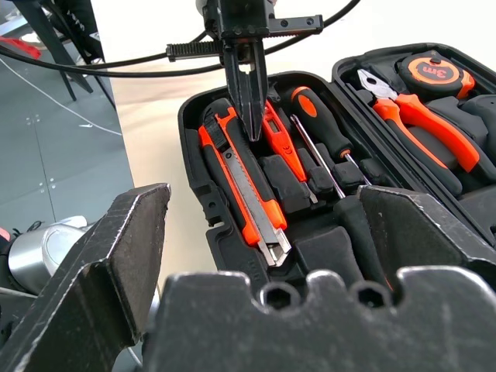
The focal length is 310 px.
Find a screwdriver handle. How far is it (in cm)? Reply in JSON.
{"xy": [311, 110], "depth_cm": 26.3}
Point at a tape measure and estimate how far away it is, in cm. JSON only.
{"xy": [429, 74], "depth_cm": 28.1}
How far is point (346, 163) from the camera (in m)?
0.229
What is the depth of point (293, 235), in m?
0.207
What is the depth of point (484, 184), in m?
0.219
